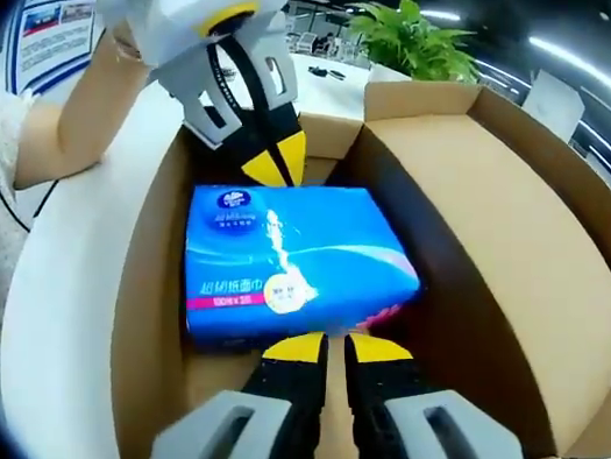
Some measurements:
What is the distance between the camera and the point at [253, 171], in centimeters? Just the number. 15.5
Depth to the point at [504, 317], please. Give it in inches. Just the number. 3.2
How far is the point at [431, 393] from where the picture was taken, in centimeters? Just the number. 5.3
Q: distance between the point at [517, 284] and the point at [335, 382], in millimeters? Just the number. 120
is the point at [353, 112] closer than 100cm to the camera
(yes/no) Yes.
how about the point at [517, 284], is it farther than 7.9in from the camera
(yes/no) No.
